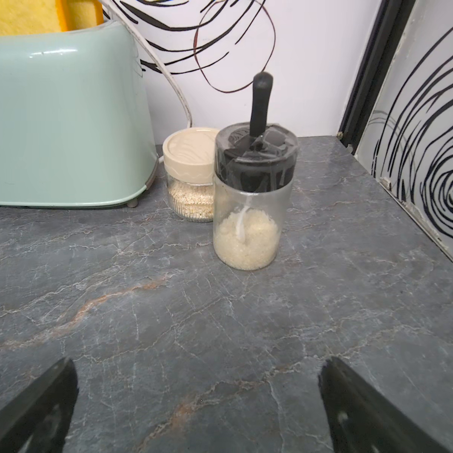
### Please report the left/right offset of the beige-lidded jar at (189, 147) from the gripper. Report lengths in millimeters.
Left by 14 millimeters

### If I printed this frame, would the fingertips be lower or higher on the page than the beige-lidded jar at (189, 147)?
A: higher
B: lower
B: lower

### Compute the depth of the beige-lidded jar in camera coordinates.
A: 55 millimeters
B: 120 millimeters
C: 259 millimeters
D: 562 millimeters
C: 259 millimeters

